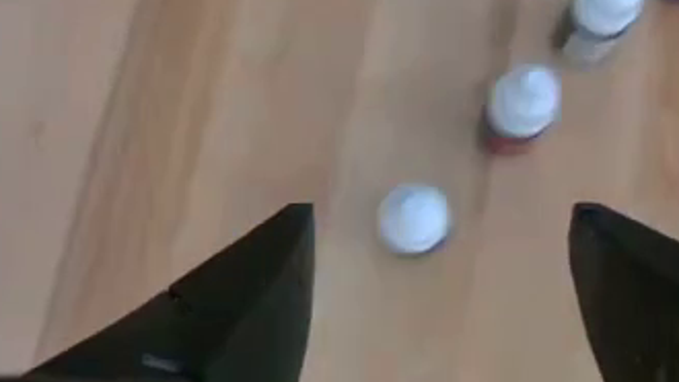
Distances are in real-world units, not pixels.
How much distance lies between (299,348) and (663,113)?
157 millimetres

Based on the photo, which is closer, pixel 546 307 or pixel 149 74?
pixel 546 307

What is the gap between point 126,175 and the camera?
214 mm

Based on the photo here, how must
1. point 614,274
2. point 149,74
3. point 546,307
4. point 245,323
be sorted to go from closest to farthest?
point 245,323 → point 614,274 → point 546,307 → point 149,74

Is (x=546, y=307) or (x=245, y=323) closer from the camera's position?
(x=245, y=323)

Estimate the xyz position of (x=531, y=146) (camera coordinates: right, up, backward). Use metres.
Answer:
(0.060, 0.014, -0.202)

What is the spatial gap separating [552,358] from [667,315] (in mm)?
120

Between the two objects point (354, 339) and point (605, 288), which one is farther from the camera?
point (354, 339)

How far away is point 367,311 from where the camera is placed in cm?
20.0

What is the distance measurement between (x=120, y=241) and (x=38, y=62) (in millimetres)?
67

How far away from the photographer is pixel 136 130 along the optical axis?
21.6cm

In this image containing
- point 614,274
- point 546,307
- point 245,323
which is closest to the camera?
point 245,323

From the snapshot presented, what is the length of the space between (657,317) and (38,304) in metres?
0.182

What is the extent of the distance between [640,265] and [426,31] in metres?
0.142

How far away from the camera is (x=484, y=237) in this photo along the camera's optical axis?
0.200 metres

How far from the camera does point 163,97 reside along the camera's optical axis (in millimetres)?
217

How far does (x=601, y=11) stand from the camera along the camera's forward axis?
6.77 inches

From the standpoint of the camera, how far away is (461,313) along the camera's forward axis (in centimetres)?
19.7

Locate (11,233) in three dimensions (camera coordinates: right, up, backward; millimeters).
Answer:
(-100, -12, -214)

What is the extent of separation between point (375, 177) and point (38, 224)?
0.342ft

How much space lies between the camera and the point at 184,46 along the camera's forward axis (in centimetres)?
22.0

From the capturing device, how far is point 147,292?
0.680ft

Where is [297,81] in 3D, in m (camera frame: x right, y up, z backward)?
(-0.013, 0.035, -0.214)
